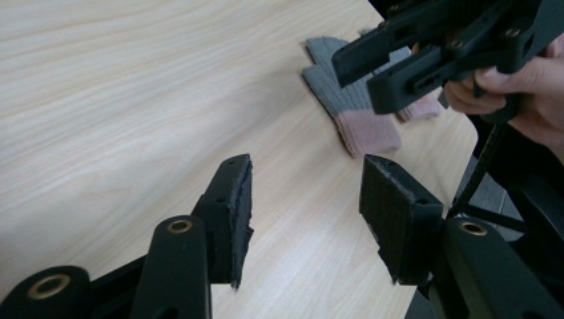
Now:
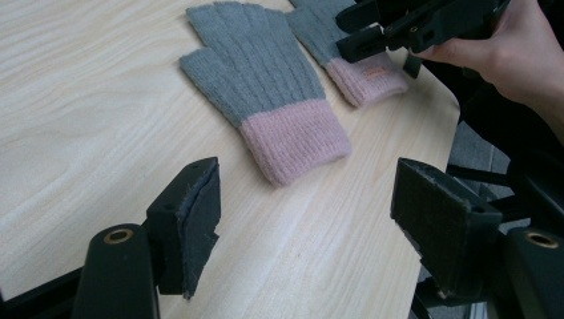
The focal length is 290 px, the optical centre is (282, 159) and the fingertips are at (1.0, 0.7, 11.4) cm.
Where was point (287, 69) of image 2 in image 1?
[364, 87]
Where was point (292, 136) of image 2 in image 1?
[367, 128]
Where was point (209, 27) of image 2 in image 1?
[319, 52]
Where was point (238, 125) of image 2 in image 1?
[335, 116]
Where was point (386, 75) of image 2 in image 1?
[428, 102]
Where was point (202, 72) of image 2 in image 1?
[315, 79]
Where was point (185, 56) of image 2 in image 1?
[306, 68]
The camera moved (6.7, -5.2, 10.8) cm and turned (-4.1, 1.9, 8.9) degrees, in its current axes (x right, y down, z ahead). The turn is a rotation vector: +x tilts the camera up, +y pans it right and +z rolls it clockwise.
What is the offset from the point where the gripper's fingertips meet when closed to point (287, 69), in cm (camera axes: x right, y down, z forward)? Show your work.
In image 1: (364, 87)
Lens distortion: small
Corrected for the turn = (364, 87) rotated by (4.1, -1.9, -8.9) degrees = (342, 54)
Disparity in x = 342 − 287 = 55 px
Pixels from centre = 342 − 282 = 60 px
Depth = (focal length × move right − pixels from centre × move ahead) / disparity = (290 × 6.7 − 60 × 10.8) / 55 = (1943 − 648) / 55 = 1295 / 55 = 23.5 cm
Right of the camera = (x − centre x) × depth / focal length = (287 − 282) × 23.5 / 290 = 0.4 cm
Down from the camera = (y − centre y) × depth / focal length = (69 − 159) × 23.5 / 290 = -7.3 cm
Offset = (right, down, depth) − fingertips = (0.4, -7.3, 23.5) − (1.0, 0.7, 11.4) = (-0.6, -8.0, 12.1) cm
Is that point where the fingertips would close? no
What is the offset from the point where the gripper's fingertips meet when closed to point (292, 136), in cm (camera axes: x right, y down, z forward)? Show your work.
In image 1: (367, 128)
Lens distortion: small
Corrected for the turn = (367, 128) rotated by (4.1, -1.9, -8.9) degrees = (350, 95)
Disparity in x = 350 − 292 = 58 px
Pixels from centre = 350 − 282 = 68 px
Depth = (focal length × move right − pixels from centre × move ahead) / disparity = (290 × 6.7 − 68 × 10.8) / 58 = (1943 − 734.4) / 58 = 1208.6 / 58 = 20.8 cm
Right of the camera = (x − centre x) × depth / focal length = (292 − 282) × 20.8 / 290 = 0.7 cm
Down from the camera = (y − centre y) × depth / focal length = (136 − 159) × 20.8 / 290 = -1.6 cm
Offset = (right, down, depth) − fingertips = (0.7, -1.6, 20.8) − (1.0, 0.7, 11.4) = (-0.3, -2.3, 9.4) cm
Is that point where the fingertips would close? no
